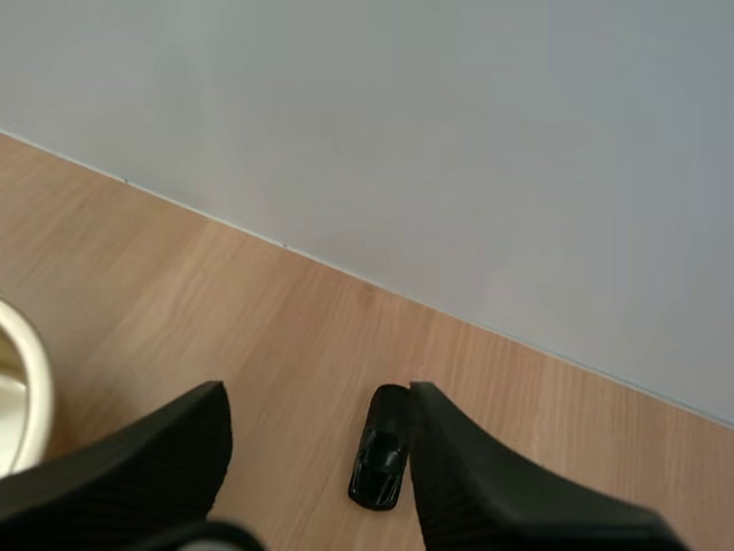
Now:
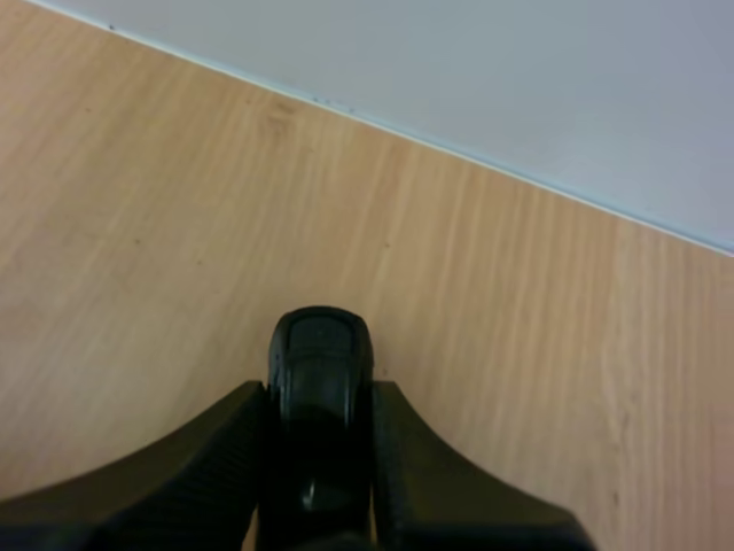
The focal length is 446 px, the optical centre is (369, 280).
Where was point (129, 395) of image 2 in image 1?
[299, 431]
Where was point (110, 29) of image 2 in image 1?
[284, 246]
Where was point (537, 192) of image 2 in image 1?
[501, 339]
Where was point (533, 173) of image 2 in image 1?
[499, 329]
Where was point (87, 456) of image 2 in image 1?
[282, 458]
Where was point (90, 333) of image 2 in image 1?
[280, 400]
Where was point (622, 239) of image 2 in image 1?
[547, 366]
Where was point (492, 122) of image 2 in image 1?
[476, 305]
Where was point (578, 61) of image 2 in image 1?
[510, 287]
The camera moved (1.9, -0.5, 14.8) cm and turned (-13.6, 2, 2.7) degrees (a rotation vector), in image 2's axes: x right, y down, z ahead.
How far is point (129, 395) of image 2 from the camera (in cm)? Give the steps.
Same point in image 1: (299, 431)
Lens distortion: small
Corrected for the turn = (299, 431) rotated by (13.6, -2, -2.7) degrees = (291, 324)
Parallax in x = 291 − 129 = 162 px
Pixels from centre = 291 − 369 = -78 px
Depth = (focal length × move right − pixels from centre × move ahead) / parallax = (446 × 1.9 − (-78) × 14.8) / 162 = (847.4 − (-1154.4)) / 162 = 2001.8 / 162 = 12.4 cm
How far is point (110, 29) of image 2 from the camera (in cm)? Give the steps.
Same point in image 1: (284, 246)
Lens distortion: small
Corrected for the turn = (284, 246) rotated by (13.6, -2, -2.7) degrees = (259, 140)
Parallax in x = 259 − 110 = 149 px
Pixels from centre = 259 − 369 = -110 px
Depth = (focal length × move right − pixels from centre × move ahead) / parallax = (446 × 1.9 − (-110) × 14.8) / 149 = (847.4 − (-1628)) / 149 = 2475.4 / 149 = 16.6 cm
